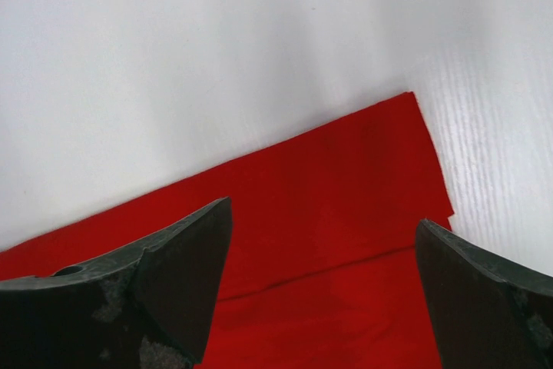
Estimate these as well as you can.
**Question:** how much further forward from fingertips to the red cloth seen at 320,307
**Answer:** Around 0.6in

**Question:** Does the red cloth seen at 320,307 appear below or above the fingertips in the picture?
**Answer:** Below

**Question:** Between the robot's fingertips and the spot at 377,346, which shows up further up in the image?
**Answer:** The robot's fingertips

